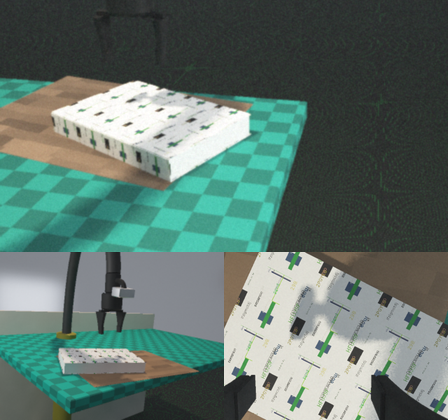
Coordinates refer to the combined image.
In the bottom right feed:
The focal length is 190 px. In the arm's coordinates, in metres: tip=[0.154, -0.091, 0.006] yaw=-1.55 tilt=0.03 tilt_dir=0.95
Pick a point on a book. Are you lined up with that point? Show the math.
Book: at (338, 347)
Where the gripper would land: (321, 353)
Gap right in the image: about 0.015 m
Gap up in the image: about 0.006 m
Image right, in the arm's axes = (cos(yaw), sin(yaw)) = (cos(-1.55), sin(-1.55)) = (0.021, -1.000)
Image up, in the arm's axes = (-sin(yaw), cos(yaw)) = (1.000, 0.021)
Move = gap right * image right + gap up * image up = 0.015 * (0.021, -1.000) + 0.006 * (1.000, 0.021) = (0.006, -0.015) m
Goal = tip + move = (0.154, -0.091) + (0.006, -0.015) = (0.160, -0.106) m
Length of the move = sqrt(0.006^2 + (-0.015)^2) = 0.016 m
Lined up (within 0.02 m)? 0.016 < 0.02, so yes
